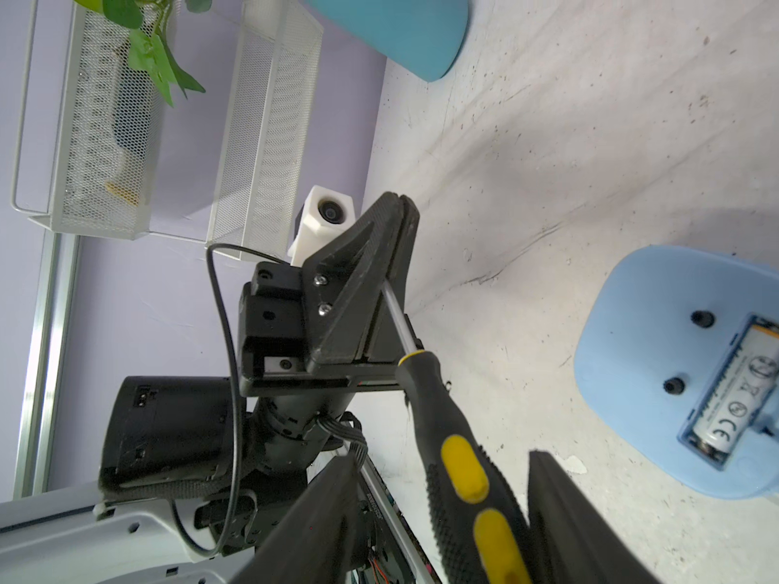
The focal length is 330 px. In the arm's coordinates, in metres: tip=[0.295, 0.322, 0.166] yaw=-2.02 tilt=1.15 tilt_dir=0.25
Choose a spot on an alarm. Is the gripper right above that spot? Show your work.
Alarm: at (647, 364)
Where the gripper would land: (634, 445)
Offset right in the picture ~ 0.013 m
Offset up in the picture ~ 0.034 m
Picture right, in the arm's axes = (cos(yaw), sin(yaw)) = (cos(-2.02), sin(-2.02)) = (-0.434, -0.901)
Picture up, in the arm's axes = (-sin(yaw), cos(yaw)) = (0.901, -0.434)
Move = offset right * picture right + offset up * picture up = 0.013 * (-0.434, -0.901) + 0.034 * (0.901, -0.434) = (0.025, -0.026) m
Target = tip + move = (0.295, 0.322) + (0.025, -0.026) = (0.320, 0.296) m
Distance to move = sqrt(0.025**2 + (-0.026)**2) = 0.036 m
Lined up (within 0.02 m)? 0.036 >= 0.02, so no
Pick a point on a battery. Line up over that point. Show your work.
Battery: at (738, 390)
Where the gripper would land: (634, 445)
Offset right in the picture ~ 0.044 m
Offset up in the picture ~ 0.022 m
Picture right, in the arm's axes = (cos(yaw), sin(yaw)) = (cos(-2.02), sin(-2.02)) = (-0.434, -0.901)
Picture up, in the arm's axes = (-sin(yaw), cos(yaw)) = (0.901, -0.434)
Move = offset right * picture right + offset up * picture up = 0.044 * (-0.434, -0.901) + 0.022 * (0.901, -0.434) = (0.001, -0.049) m
Target = tip + move = (0.295, 0.322) + (0.001, -0.049) = (0.296, 0.273) m
Distance to move = sqrt(0.001**2 + (-0.049)**2) = 0.049 m
Lined up before moving (within 0.02 m)? 0.049 >= 0.02, so no
